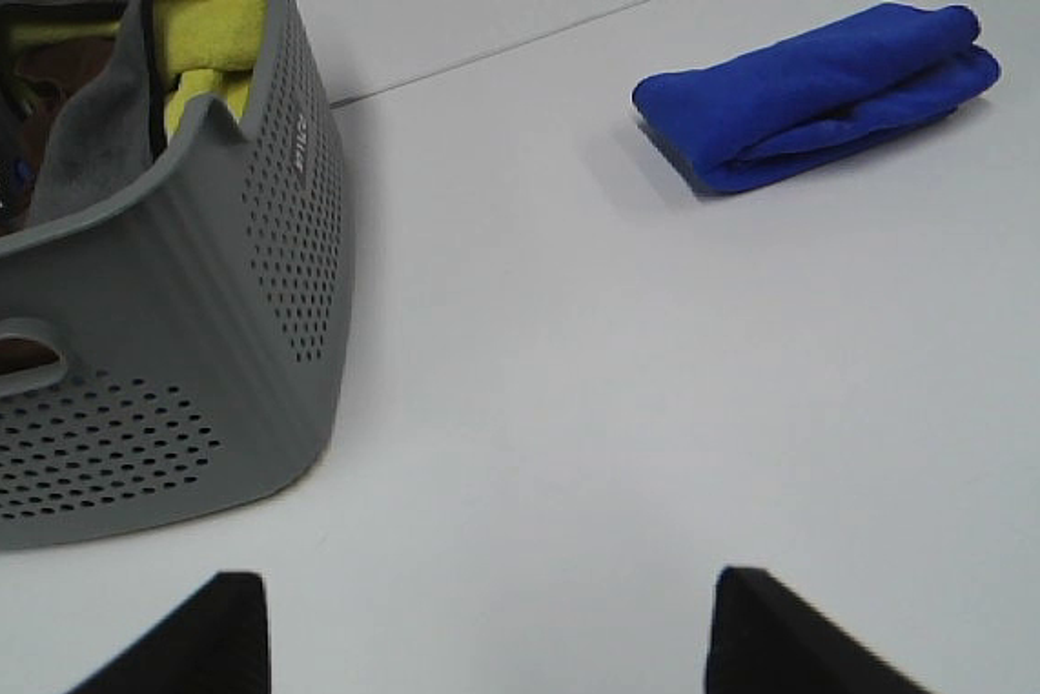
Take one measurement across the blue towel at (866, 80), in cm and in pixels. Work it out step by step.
Physical size: about 18.4 cm
Endpoints: (668, 143), (977, 46)
Size in the image = sqrt((977 - 668)^2 + (143 - 46)^2) = 324 px
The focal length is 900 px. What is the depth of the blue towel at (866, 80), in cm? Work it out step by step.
Distance from the camera = focal length * physical size / size in the image = 900 * 18.4 / 324 = 51.1 cm
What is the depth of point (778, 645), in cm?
9.7
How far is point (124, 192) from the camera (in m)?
0.313
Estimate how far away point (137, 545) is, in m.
0.464
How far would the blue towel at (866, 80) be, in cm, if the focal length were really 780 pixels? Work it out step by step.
Distance from the camera = focal length * physical size / size in the image = 780 * 18.4 / 324 = 44.3 cm
